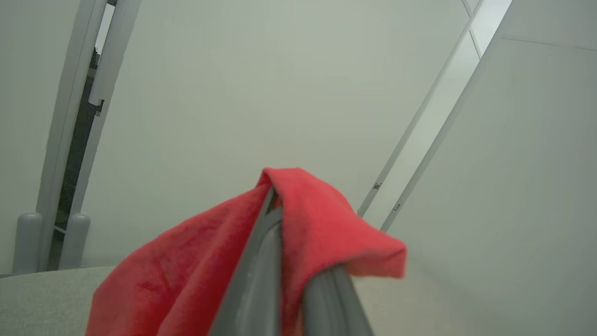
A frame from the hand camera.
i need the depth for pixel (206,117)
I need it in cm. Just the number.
54.6

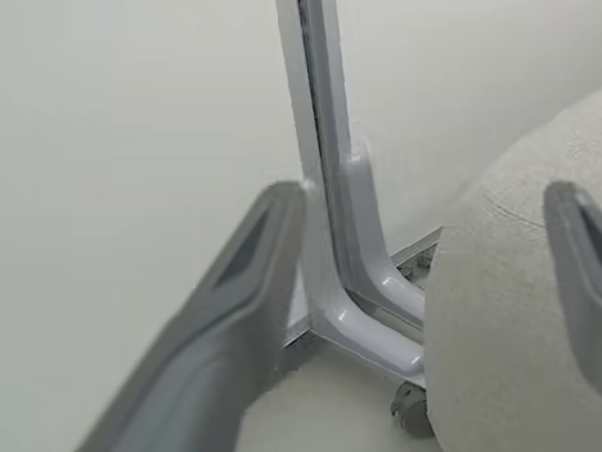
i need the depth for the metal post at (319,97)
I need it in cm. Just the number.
66.8

